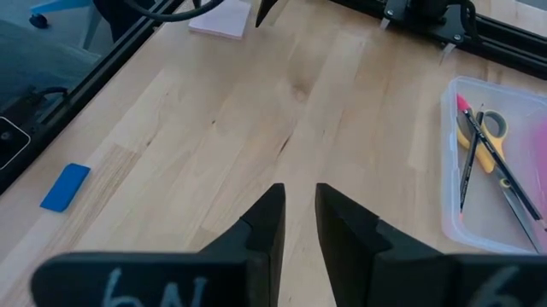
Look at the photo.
The surface at (x=273, y=88) lies at a distance from the surface at (x=60, y=217) of about 0.272 m.
The surface at (x=196, y=89) lies at a distance from the surface at (x=519, y=45) of about 0.519 m.
The surface at (x=417, y=196) lies at a distance from the surface at (x=502, y=119) of about 0.181 m.
The surface at (x=196, y=89) lies at roughly 0.347 m from the camera.
The range from the camera to the surface at (x=273, y=88) is 0.361 m.
From the viewpoint of this photo, the surface at (x=169, y=106) is 0.331 m away.
